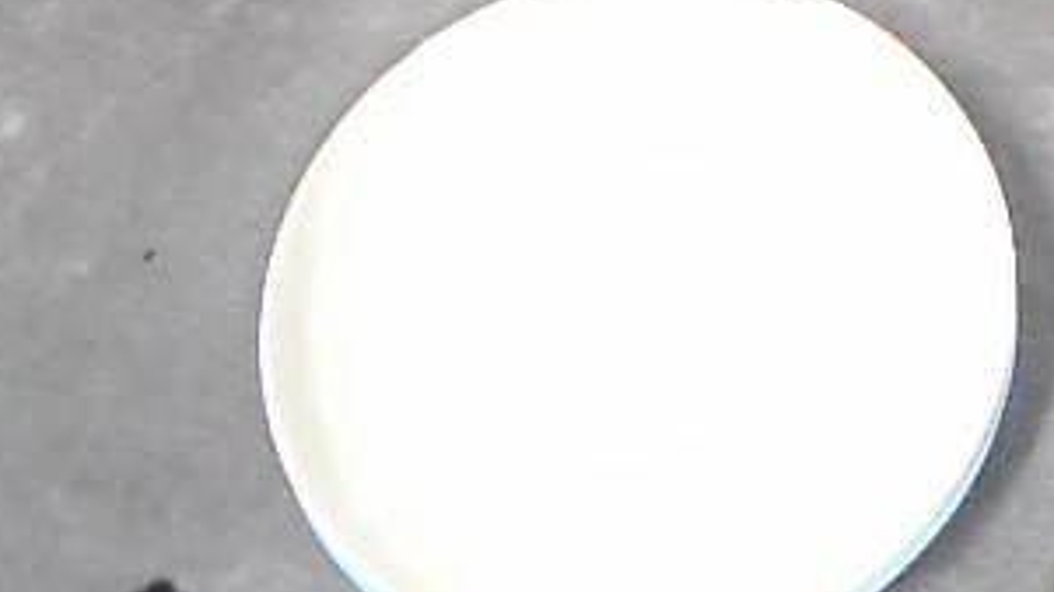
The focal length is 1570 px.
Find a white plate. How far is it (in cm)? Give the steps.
Pixel: (635, 313)
Edge pixels: (260, 325), (1017, 325)
Apparent size = 1017 − 260 = 757 px
Physical size ≈ 20.8 cm
Depth = focal length × physical size / apparent size = 1570 × 20.8 / 757 = 43.1 cm
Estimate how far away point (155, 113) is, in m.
0.517
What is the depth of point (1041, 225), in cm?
44.3
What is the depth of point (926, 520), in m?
0.384
